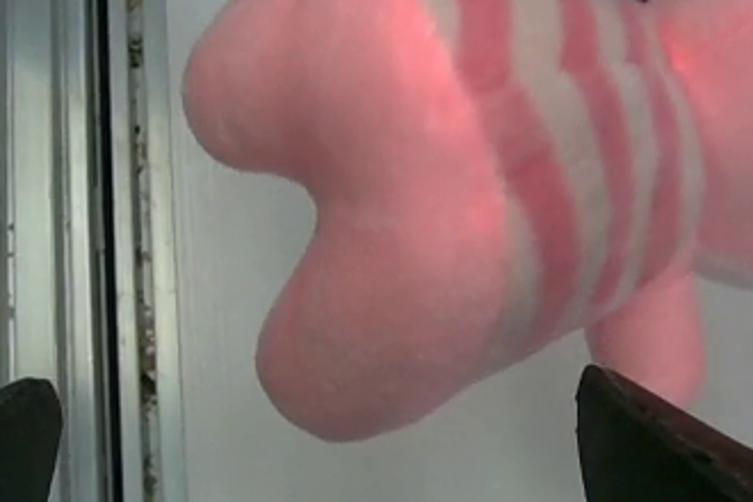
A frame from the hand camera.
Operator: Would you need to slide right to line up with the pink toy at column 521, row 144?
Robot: yes
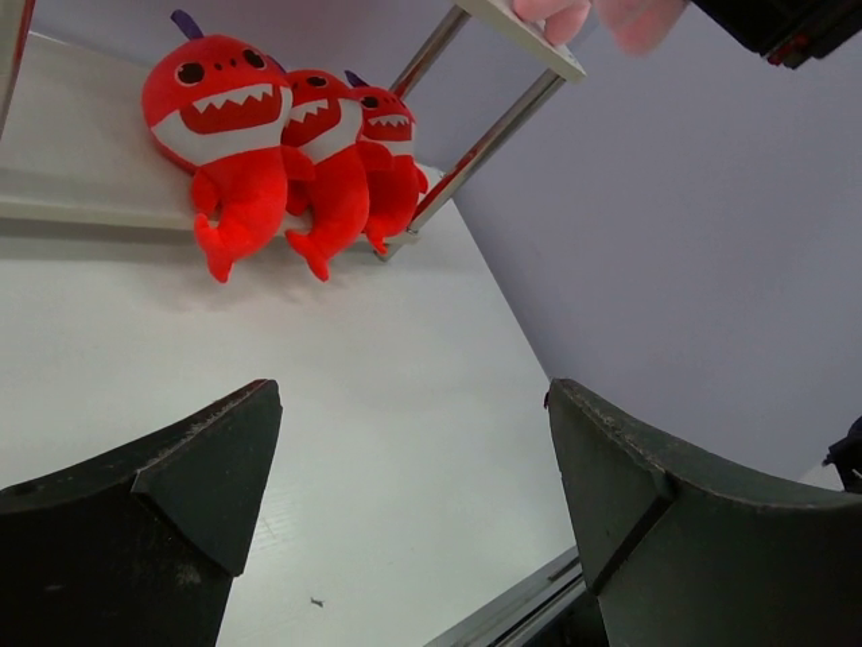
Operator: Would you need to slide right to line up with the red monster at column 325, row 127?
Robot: no
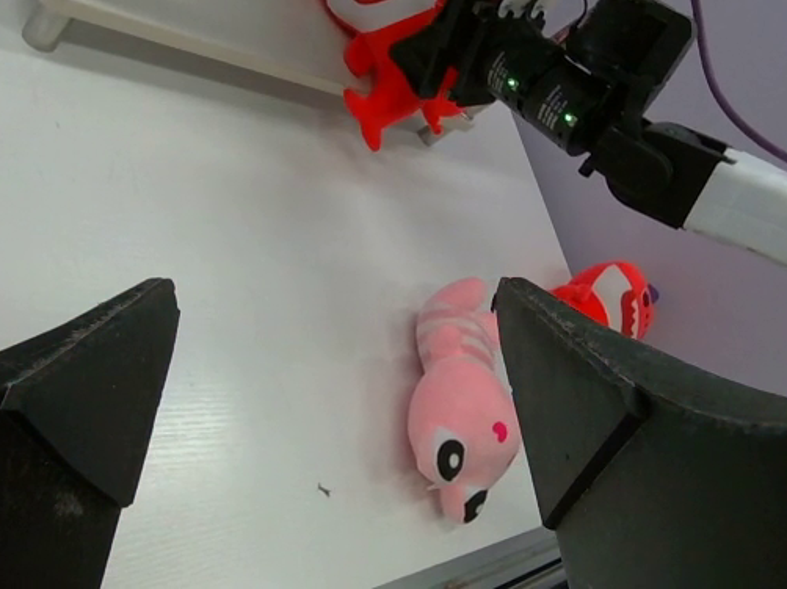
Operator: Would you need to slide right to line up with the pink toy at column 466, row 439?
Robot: yes
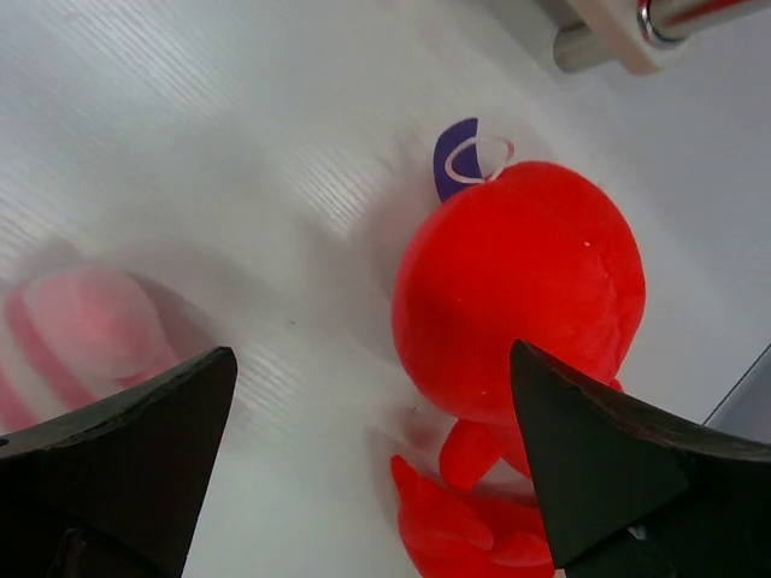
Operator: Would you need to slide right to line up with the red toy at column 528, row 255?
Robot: yes
